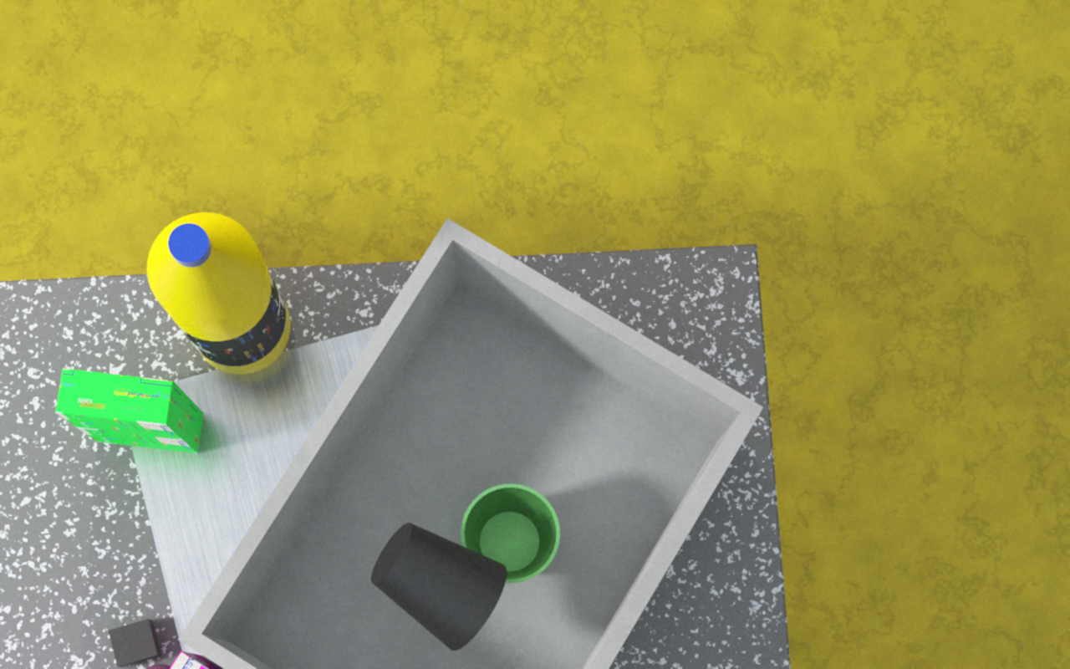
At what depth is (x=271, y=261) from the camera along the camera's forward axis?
2.551 m

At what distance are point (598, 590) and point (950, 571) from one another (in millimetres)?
938

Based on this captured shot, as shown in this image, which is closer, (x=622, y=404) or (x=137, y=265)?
(x=622, y=404)

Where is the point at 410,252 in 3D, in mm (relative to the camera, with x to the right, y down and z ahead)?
(-165, -108, 2557)

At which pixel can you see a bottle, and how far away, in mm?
(219, 292), 1475 mm

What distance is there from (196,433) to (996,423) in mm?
1234

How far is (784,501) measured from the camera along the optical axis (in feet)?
8.216

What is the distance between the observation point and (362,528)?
5.566 ft

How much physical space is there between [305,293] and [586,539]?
33.6 centimetres

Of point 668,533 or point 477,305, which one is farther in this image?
point 477,305

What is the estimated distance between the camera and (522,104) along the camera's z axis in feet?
8.532

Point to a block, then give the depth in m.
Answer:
(135, 643), 1.655 m

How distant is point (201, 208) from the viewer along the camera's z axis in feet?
8.408

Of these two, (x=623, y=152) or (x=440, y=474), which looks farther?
(x=623, y=152)

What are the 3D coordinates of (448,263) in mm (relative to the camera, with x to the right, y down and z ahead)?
(-73, -60, 1629)

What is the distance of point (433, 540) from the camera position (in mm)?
1547

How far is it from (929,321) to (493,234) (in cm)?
58.9

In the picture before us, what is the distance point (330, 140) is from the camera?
258.5cm

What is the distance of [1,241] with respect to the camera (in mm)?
2548
